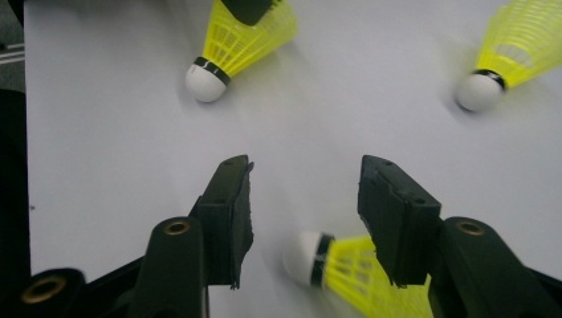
The point at <110, 25> is how far from the camera?

Approximately 9.1 in

Is the point at <365, 190> less than 10 in from the camera?

Yes

Which has the larger distance to the camera, the point at <349, 150> or the point at <325, 23>?

The point at <325, 23>

Need depth of the point at <460, 53> from the camera.

Approximately 10.1 in

What is the depth value of the point at <62, 143>?

Approximately 7.1 in

please estimate depth for the point at <561, 190>

Approximately 7.8 in

